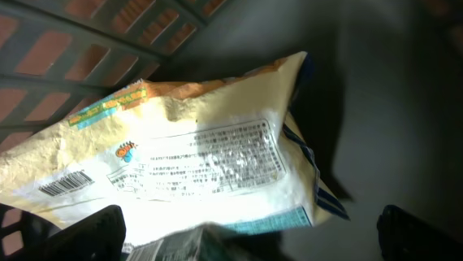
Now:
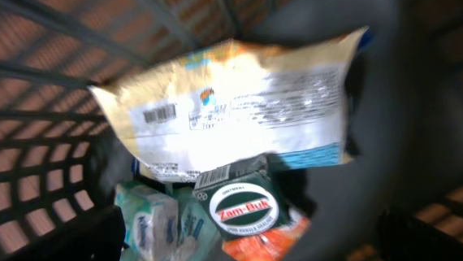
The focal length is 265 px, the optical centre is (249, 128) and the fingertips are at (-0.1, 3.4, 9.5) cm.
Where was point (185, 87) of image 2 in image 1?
[86, 150]
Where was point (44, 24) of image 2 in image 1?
out of view
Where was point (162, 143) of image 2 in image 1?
[89, 210]
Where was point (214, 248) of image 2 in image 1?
out of view
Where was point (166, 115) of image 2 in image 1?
[77, 183]
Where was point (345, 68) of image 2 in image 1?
[281, 114]
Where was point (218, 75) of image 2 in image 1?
[134, 125]
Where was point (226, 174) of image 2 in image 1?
[152, 259]
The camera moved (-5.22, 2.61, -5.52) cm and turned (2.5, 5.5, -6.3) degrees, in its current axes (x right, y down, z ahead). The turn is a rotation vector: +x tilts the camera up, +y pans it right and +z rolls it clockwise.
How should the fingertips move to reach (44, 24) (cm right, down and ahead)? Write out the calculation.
Match in image 1: out of view, so can't triangulate
Depth by eye ~ 11.3 cm
Right of the camera ~ -8.9 cm
Down from the camera ~ -4.5 cm
Offset = (right, down, depth) - fingertips = (-8.9, -4.5, 11.3) - (-0.1, 3.4, 9.5) = (-8.8, -7.9, 1.8) cm
If I closed now, would that point be between the fingertips? no
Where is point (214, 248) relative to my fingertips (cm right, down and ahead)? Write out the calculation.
Match in image 1: out of view, so can't triangulate
Depth by eye ~ 26.6 cm
Right of the camera ~ -3.5 cm
Down from the camera ~ 12.2 cm
Offset = (right, down, depth) - fingertips = (-3.5, 12.2, 26.6) - (-0.1, 3.4, 9.5) = (-3.4, 8.8, 17.1) cm
If I closed now, would that point be between the fingertips? no
